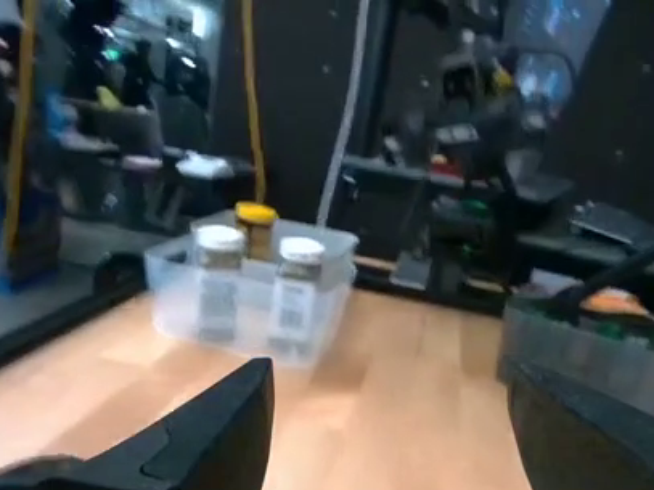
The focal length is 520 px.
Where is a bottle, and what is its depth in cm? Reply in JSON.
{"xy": [219, 238], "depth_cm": 52.2}
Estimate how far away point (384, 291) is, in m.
0.78
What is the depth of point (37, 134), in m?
2.52
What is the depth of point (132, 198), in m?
3.61
